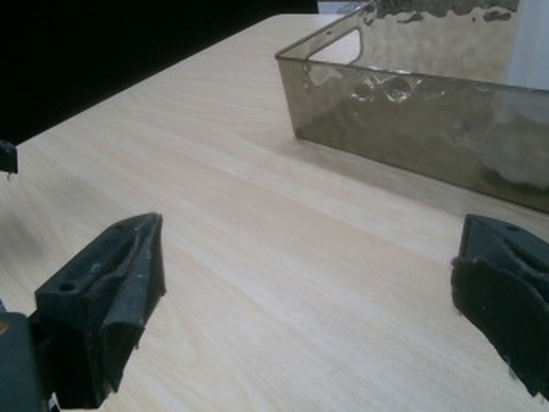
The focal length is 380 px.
the point at (260, 384) camera range ... 7.1 inches
viewer distance to the point at (137, 298) ... 3.0 inches
distance from the point at (260, 384) to the point at (179, 100) ... 15.4 inches
depth to the point at (525, 221) ... 8.6 inches
the point at (179, 100) camera range ... 19.0 inches
the point at (307, 363) z-depth ... 7.2 inches
